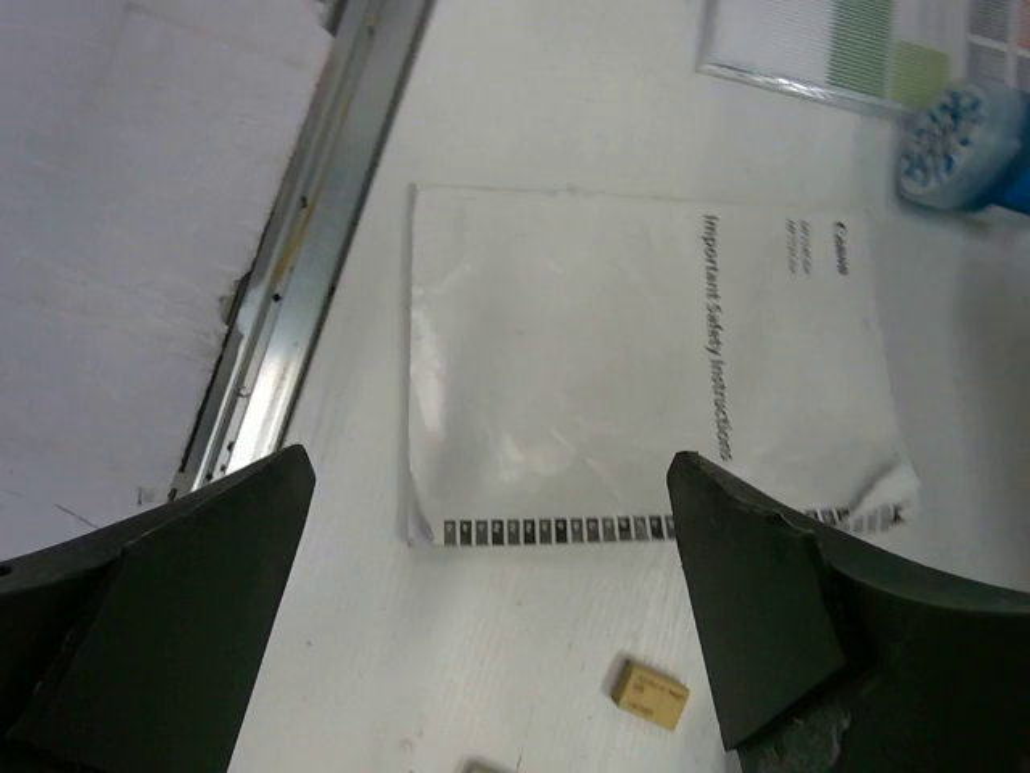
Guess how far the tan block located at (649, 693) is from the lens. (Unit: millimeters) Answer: The depth is 311 millimeters.
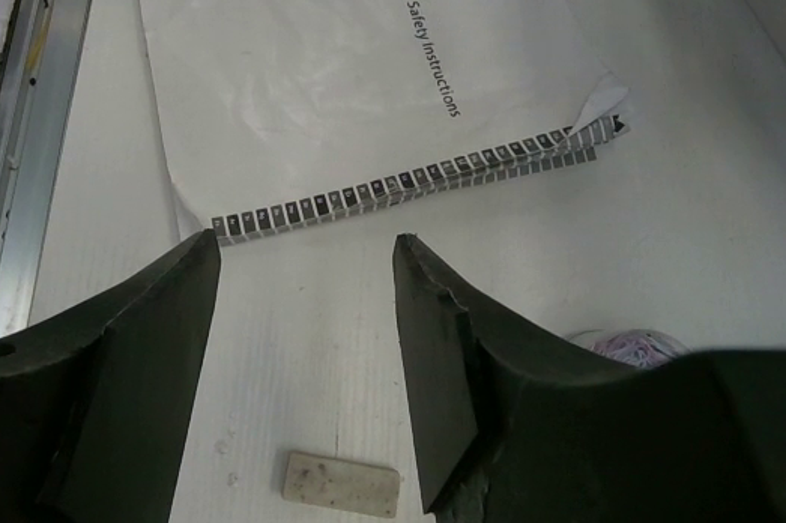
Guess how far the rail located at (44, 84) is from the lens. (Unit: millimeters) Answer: The depth is 333 millimeters.
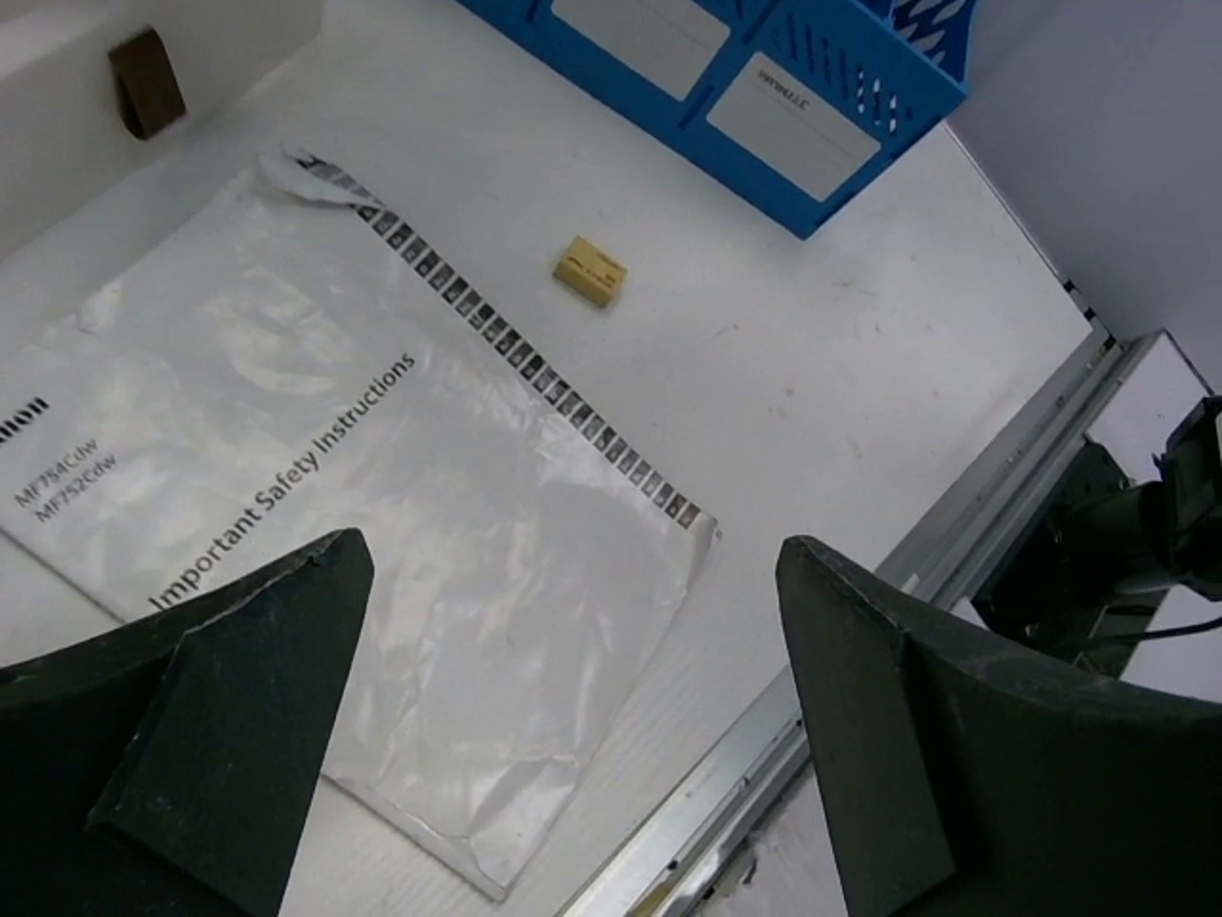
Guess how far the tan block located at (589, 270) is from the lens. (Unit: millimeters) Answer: The depth is 380 millimeters.
